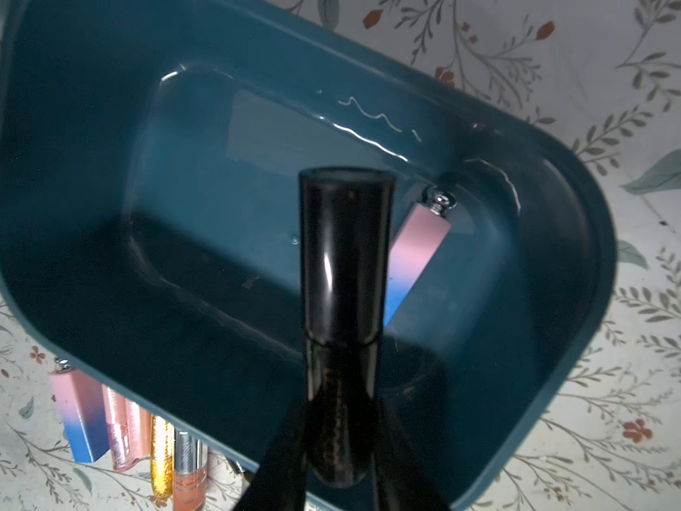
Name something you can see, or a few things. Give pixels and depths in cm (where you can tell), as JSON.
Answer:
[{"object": "pink-to-blue lipstick", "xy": [413, 261], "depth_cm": 14.0}, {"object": "glossy black lipstick", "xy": [344, 257]}]

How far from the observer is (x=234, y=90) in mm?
159

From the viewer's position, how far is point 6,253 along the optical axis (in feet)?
0.430

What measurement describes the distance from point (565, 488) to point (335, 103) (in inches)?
9.93

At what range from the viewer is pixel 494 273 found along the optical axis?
0.152 meters

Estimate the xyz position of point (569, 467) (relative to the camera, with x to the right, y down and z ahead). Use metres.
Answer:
(0.140, 0.121, 0.175)

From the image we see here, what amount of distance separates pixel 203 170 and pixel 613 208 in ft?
0.741

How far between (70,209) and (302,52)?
0.139 metres

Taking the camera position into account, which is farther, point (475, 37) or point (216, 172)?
point (216, 172)

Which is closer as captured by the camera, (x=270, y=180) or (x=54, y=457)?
(x=270, y=180)

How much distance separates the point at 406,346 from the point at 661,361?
13.7 centimetres

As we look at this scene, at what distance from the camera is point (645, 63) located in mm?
131

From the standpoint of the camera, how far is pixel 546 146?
3.44 inches

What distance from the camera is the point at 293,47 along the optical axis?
0.339 feet

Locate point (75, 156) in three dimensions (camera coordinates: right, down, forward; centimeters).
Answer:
(-12.8, -4.5, 13.9)

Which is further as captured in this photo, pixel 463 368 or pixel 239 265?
pixel 239 265

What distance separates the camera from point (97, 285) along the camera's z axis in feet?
0.536

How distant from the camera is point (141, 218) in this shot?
0.604 feet
